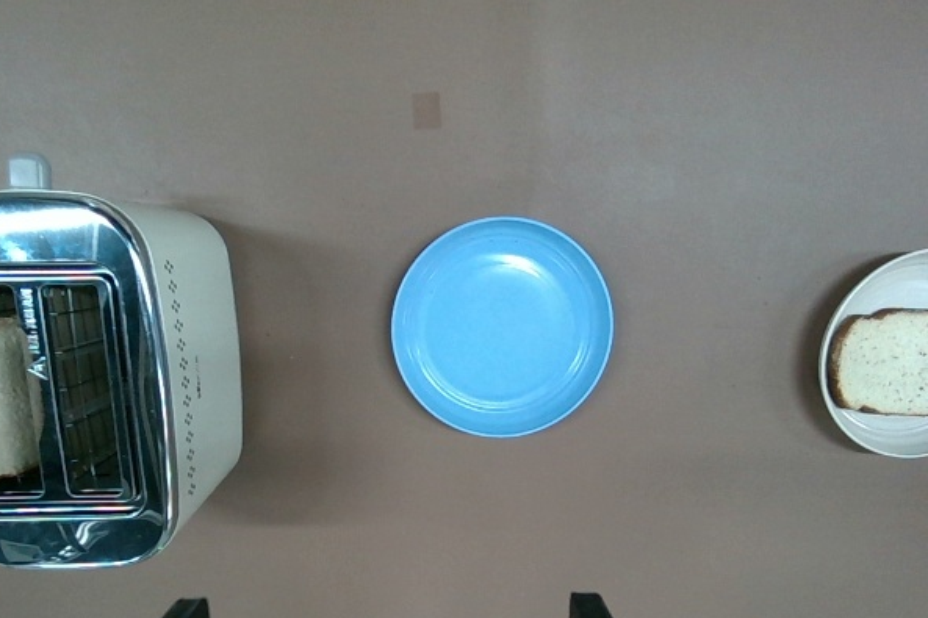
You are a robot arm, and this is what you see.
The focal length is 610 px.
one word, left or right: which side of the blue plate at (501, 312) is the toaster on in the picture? Left
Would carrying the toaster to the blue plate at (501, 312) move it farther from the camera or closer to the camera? Farther
